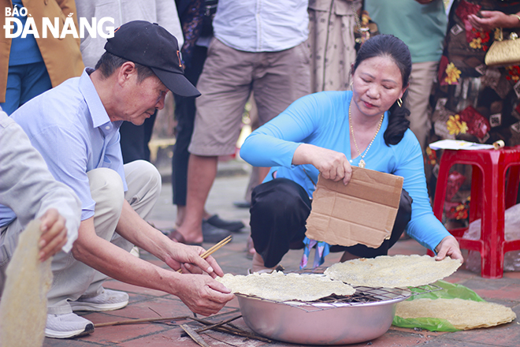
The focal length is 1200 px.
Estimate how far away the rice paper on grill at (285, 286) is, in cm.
304.1
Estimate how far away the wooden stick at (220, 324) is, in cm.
309.3
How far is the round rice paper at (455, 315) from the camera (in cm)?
323.1
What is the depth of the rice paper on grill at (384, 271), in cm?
319.0
